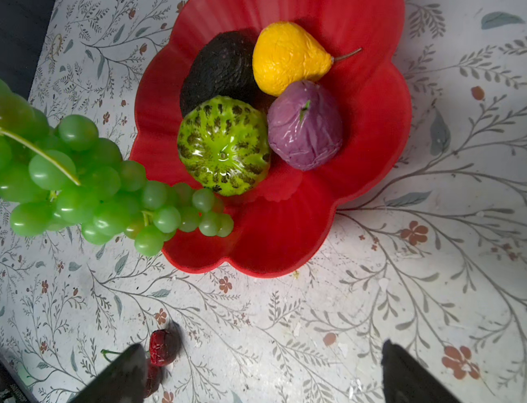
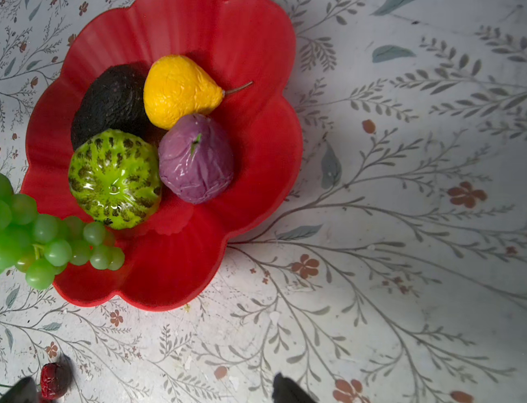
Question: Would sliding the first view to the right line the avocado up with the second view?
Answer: no

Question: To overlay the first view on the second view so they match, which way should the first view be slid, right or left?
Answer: left

